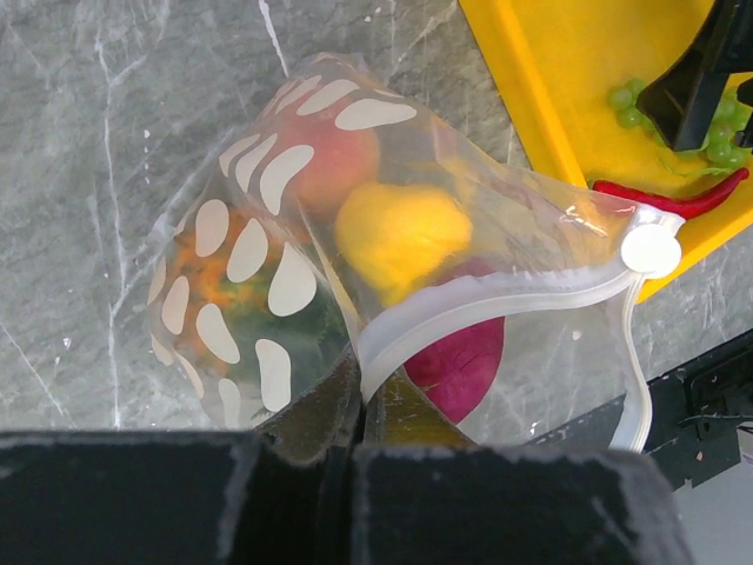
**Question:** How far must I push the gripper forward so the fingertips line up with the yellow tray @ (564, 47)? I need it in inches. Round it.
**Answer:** 13 inches

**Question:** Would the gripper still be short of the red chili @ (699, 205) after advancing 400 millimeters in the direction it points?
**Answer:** nope

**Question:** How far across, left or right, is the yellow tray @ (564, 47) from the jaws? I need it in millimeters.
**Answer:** right by 141 millimeters

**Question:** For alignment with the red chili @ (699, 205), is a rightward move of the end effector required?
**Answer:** yep

